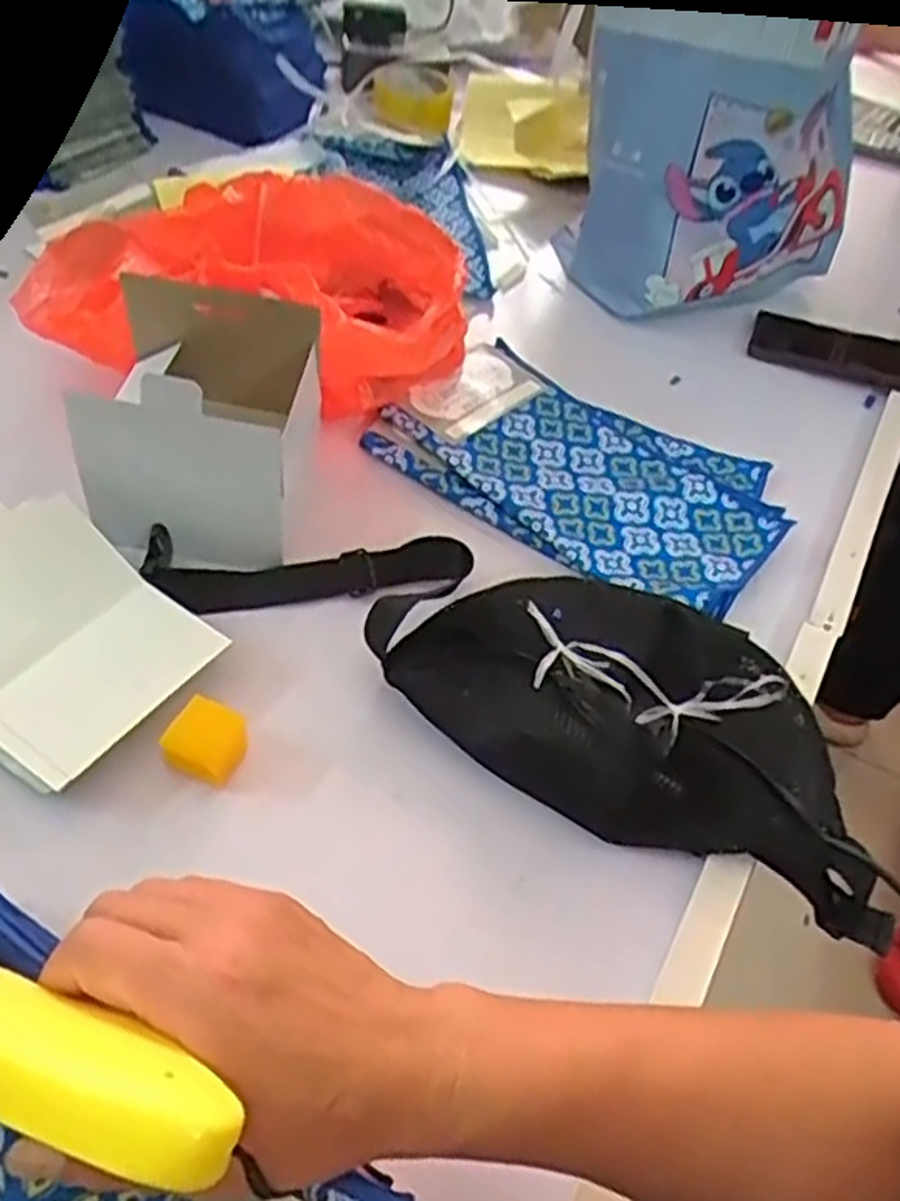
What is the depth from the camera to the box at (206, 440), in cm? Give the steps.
Edges: (191, 283), (191, 567)
Real size across the view ≈ 18.7 cm
Apparent size = 567 - 283 = 284 px
Focal length ≈ 930 px
Depth = focal length × real size / apparent size = 930 × 18.7 / 284 = 61.2 cm
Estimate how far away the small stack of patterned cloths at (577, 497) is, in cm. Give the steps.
Edges: (388, 407), (755, 574)
Real size across the view ≈ 31.5 cm
Apparent size = √((755 - 388)² + (574 - 407)²) = 403 px
Depth = focal length × real size / apparent size = 930 × 31.5 / 403 = 72.7 cm
